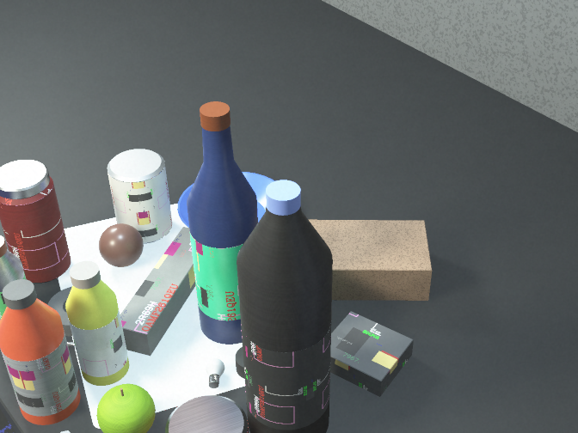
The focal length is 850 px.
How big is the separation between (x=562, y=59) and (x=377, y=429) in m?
0.723

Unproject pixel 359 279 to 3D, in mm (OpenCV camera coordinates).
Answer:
(86, 78, 1048)

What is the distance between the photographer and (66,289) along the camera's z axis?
3.500 ft

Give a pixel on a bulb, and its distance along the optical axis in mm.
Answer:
[214,371], 960 mm

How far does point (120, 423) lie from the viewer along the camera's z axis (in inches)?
34.45

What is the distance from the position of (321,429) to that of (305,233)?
0.842 ft

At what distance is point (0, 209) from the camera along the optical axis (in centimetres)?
103.5

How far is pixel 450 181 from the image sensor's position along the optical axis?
1267 mm

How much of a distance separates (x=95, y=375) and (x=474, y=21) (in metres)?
0.891

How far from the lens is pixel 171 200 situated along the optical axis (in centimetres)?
124.0

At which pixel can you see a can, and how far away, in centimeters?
(141, 192), 110.7 centimeters

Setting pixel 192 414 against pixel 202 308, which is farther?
pixel 202 308

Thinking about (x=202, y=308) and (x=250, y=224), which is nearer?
(x=250, y=224)

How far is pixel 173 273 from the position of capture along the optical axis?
41.74 inches

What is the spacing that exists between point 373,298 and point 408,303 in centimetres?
4.4

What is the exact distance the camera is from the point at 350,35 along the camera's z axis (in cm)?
164.7

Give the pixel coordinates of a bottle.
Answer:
[285,318]

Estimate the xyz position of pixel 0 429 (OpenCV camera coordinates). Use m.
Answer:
(-0.582, 0.430, 1.749)

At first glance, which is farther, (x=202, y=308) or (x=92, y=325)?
(x=202, y=308)

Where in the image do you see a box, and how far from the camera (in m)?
(160,296), 1.028 m

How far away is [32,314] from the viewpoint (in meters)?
0.855
